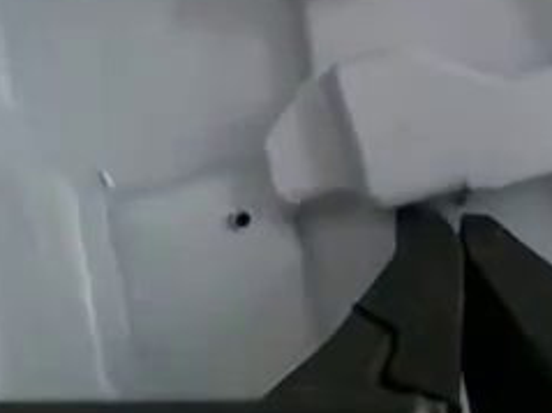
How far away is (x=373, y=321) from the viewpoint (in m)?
0.072

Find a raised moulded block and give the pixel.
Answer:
[439,134]

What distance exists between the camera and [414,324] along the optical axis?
7.1cm

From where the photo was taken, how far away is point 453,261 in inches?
3.40

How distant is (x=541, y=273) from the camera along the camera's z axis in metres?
0.082

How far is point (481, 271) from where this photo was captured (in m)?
0.083

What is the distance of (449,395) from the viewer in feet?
0.194
